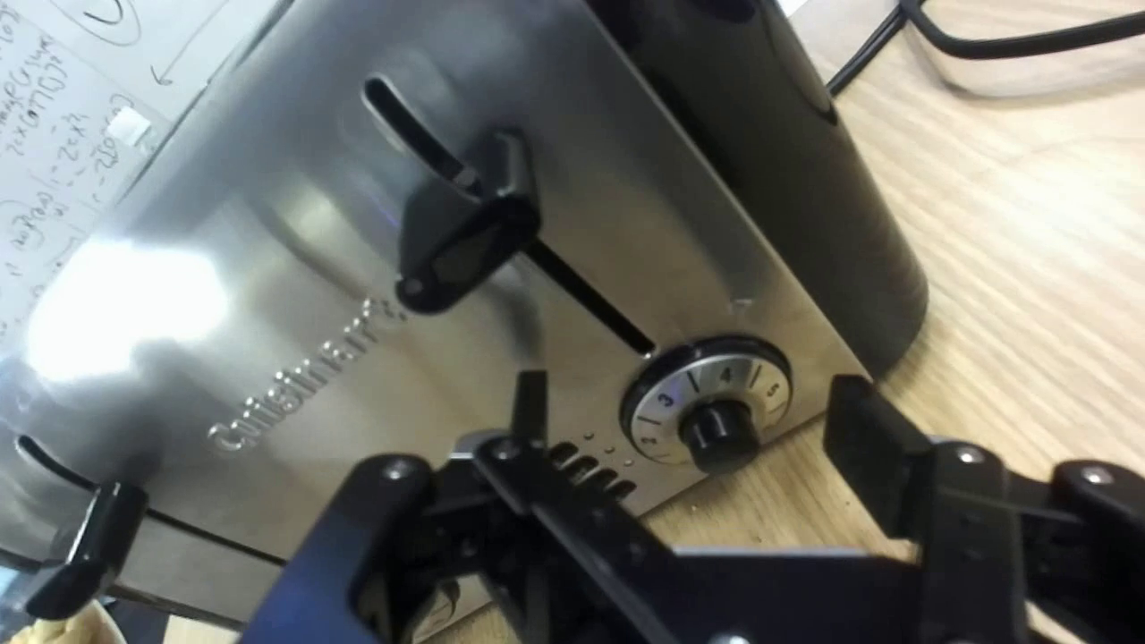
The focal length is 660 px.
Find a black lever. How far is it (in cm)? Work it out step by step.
Location: (462, 233)
Edges: (401, 277), (531, 171)
Size in the image = √((531 - 401)² + (277 - 171)²) = 168 px
Real size ≈ 2.9 cm
Depth = focal length × real size / size in the image = 660 × 2.9 / 168 = 11.4 cm
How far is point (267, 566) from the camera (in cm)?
20.8
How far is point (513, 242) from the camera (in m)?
0.11
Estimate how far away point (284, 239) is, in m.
0.13
